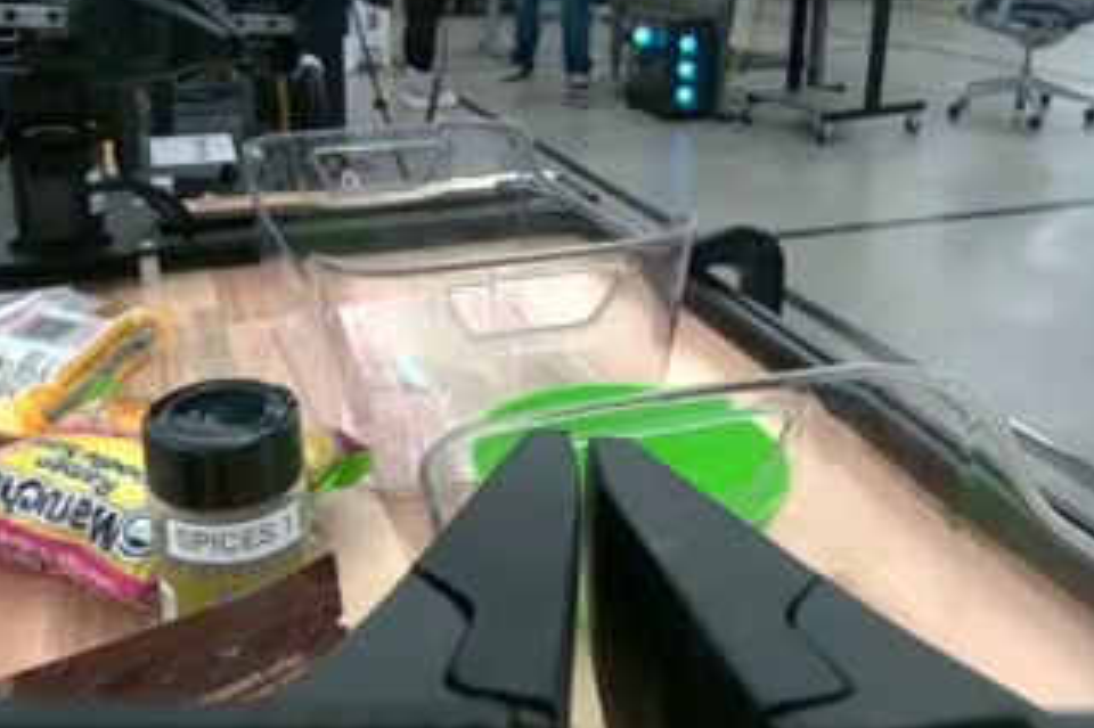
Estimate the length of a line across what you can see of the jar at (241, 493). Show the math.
Real span ≈ 4.2 cm
Edges: (152, 503), (305, 487)
Apparent span = sqrt((305 - 152)^2 + (503 - 487)^2) = 154 px
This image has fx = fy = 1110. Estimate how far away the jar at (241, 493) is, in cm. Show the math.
Distance = focal length * real span / apparent span = 1110 * 4.2 / 154 = 30.3 cm
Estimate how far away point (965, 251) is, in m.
3.542
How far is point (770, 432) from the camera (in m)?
0.419
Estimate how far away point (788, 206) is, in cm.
374.7
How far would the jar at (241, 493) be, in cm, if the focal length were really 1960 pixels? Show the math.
Distance = focal length * real span / apparent span = 1960 * 4.2 / 154 = 53.5 cm
